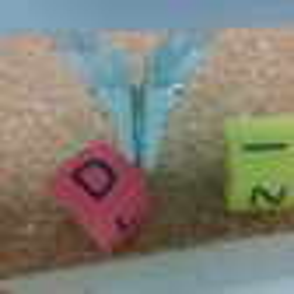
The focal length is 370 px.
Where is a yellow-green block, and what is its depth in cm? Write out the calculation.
Position in the image: (260, 166)
Endpoints: (259, 120), (259, 208)
Apparent span = 208 − 120 = 88 px
Actual span ≈ 4.4 cm
Distance from the camera = focal length × actual span / apparent span = 370 × 4.4 / 88 = 18.5 cm
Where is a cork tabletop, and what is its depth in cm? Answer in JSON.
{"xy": [54, 106], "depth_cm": 24.4}
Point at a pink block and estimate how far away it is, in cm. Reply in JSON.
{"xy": [106, 194], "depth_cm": 16.2}
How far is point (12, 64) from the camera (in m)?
0.268
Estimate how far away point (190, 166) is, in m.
0.212
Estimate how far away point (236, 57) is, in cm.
25.5
